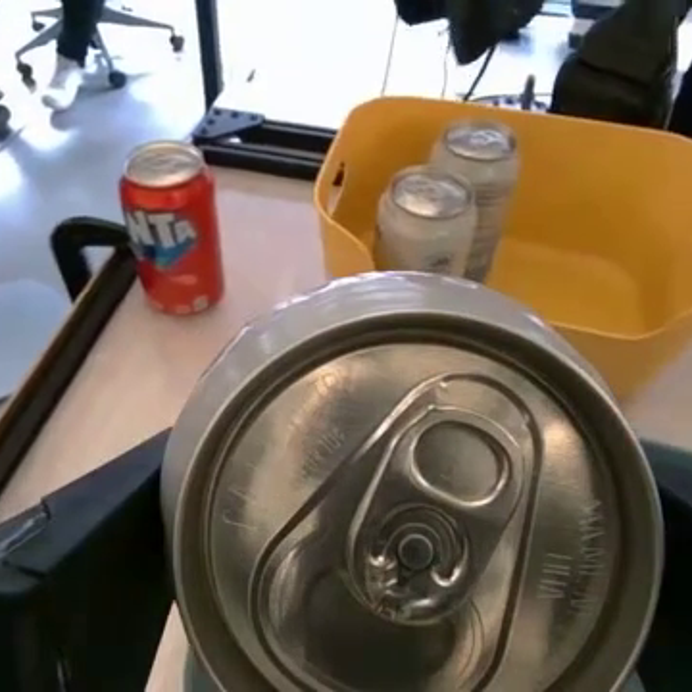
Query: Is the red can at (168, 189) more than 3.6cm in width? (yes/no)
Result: yes
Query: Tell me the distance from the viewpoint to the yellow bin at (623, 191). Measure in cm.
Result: about 50.1cm
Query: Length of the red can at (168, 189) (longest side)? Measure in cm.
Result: about 12.9cm
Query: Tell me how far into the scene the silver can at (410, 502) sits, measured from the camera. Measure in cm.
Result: about 7.3cm
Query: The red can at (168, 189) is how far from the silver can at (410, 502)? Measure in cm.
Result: about 38.0cm
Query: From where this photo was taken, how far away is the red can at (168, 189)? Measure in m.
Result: about 0.415m
